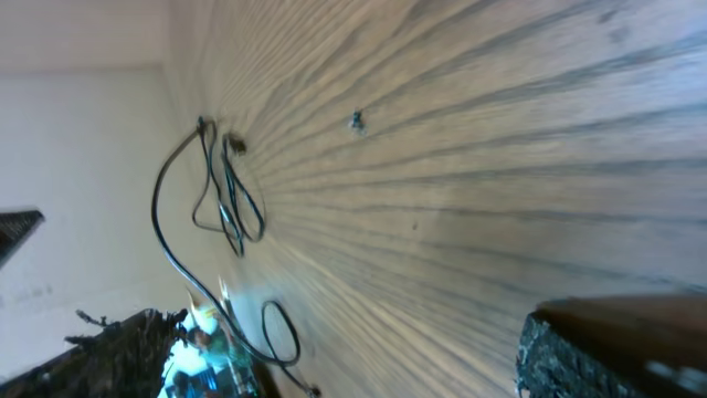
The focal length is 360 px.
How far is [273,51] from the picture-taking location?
8.48 inches

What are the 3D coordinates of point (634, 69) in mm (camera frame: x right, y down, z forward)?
(50, -22, 62)

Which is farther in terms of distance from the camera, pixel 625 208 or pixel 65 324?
pixel 65 324

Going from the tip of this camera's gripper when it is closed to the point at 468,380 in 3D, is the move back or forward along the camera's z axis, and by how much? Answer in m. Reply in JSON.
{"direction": "forward", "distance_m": 0.033}

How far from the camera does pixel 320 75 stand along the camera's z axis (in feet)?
0.553

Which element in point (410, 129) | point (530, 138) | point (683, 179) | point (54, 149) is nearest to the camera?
point (683, 179)

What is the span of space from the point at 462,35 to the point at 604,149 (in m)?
0.045

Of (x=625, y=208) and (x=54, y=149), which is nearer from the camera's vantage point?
(x=625, y=208)

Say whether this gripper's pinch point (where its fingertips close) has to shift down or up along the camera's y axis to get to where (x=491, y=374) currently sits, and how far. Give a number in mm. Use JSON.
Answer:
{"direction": "down", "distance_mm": 23}

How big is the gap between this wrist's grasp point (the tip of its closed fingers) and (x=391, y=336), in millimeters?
87

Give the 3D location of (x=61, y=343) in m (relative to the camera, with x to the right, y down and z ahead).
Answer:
(-0.630, 0.319, 0.774)

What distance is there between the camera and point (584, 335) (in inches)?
3.06

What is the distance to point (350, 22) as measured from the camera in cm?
13.5

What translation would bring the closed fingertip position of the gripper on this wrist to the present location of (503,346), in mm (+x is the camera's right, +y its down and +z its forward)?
(46, 11, 13)

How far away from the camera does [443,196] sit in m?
0.114

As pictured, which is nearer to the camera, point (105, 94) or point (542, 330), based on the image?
point (542, 330)

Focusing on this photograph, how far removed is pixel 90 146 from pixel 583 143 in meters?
1.066

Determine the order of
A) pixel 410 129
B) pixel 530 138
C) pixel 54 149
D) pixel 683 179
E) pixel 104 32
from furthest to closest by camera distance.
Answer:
pixel 54 149, pixel 104 32, pixel 410 129, pixel 530 138, pixel 683 179

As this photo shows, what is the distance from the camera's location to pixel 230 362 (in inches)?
27.27

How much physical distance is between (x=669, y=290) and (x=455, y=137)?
0.192 feet

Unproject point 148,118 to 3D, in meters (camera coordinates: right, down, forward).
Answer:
(-0.541, -0.209, 0.954)

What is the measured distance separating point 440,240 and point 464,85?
52mm

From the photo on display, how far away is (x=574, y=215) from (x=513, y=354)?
0.165ft

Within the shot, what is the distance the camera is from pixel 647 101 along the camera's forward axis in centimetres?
6.2

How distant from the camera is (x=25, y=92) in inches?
33.15

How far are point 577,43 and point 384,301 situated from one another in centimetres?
13.1

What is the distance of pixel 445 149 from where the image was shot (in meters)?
0.108
